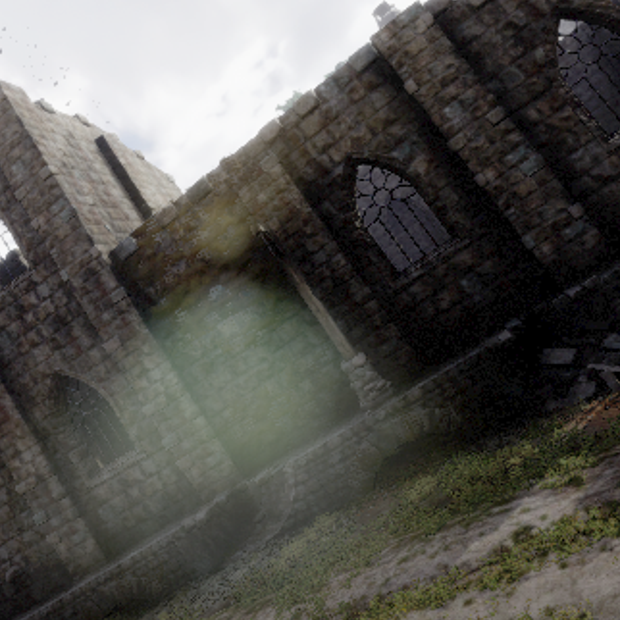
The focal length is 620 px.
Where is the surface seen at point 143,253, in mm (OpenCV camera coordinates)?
(-4510, -1534, 16001)

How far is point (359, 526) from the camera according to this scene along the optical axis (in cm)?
1211

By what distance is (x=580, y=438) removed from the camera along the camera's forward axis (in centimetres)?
1040

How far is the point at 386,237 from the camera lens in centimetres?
2908

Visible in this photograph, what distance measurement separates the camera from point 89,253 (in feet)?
52.3

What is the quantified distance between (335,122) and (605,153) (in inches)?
230

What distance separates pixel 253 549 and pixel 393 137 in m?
9.95

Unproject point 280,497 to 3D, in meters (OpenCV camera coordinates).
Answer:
(-0.78, 4.27, 14.52)

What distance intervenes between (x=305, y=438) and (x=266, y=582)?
15.2 feet

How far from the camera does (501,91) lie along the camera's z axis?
559 inches

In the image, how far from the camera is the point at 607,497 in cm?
832

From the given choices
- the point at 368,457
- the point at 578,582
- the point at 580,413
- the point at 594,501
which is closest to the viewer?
the point at 578,582

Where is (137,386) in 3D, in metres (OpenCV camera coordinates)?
(-4.62, 2.00, 16.04)

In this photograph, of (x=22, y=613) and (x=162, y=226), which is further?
(x=22, y=613)

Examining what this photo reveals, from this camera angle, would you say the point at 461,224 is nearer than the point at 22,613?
Yes

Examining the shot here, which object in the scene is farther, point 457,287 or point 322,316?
point 457,287

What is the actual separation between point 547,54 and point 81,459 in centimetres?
1550

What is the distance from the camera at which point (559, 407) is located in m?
12.2

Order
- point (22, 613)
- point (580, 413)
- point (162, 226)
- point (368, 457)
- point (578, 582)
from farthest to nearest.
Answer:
1. point (22, 613)
2. point (162, 226)
3. point (368, 457)
4. point (580, 413)
5. point (578, 582)

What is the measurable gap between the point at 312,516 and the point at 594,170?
9.65m

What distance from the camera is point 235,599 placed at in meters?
11.7

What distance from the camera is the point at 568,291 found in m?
13.5

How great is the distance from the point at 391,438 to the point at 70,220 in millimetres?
9939
